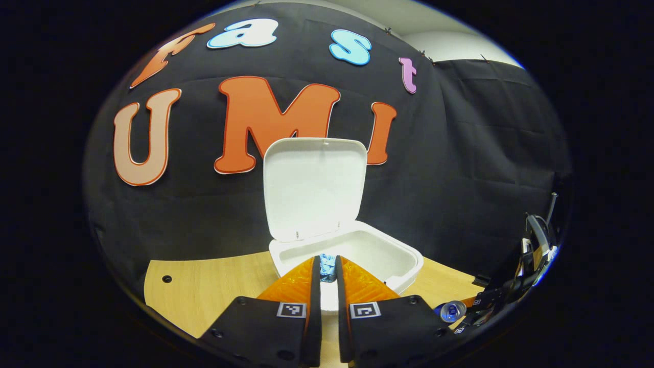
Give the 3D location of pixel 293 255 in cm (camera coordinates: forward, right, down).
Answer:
(27.2, -6.1, 14.0)

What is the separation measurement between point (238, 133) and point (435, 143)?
2.639 ft

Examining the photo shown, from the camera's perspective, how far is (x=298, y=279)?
0.095 metres

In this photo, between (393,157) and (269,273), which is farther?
(393,157)

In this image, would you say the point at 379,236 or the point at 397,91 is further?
the point at 397,91

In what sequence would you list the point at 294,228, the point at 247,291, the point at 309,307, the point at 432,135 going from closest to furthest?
the point at 309,307 → the point at 294,228 → the point at 247,291 → the point at 432,135

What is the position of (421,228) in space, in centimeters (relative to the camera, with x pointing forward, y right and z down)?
(73.2, 49.7, 24.3)

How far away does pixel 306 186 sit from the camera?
0.869 feet

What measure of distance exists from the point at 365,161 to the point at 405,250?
0.652 feet

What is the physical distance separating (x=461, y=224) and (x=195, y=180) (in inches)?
40.54

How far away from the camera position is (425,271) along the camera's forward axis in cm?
43.4

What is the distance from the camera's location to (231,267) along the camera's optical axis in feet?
1.508

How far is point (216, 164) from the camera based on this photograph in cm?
34.9

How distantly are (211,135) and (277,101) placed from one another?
7.65 inches

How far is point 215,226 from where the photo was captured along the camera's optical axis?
1.372 feet

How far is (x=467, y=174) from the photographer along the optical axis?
532mm

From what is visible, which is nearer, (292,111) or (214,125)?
(214,125)

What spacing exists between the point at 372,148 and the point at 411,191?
386 millimetres

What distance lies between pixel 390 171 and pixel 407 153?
170 mm

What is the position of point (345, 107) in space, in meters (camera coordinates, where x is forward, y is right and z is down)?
(0.468, 0.058, -0.294)

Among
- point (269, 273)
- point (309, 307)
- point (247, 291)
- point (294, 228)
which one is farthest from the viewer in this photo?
point (269, 273)

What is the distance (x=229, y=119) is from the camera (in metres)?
0.319

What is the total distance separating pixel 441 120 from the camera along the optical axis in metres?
0.588
